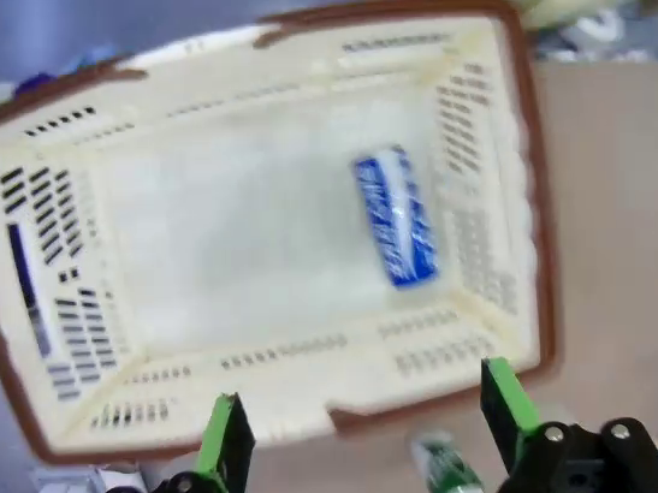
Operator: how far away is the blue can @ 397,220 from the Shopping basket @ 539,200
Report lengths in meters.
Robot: 0.189 meters
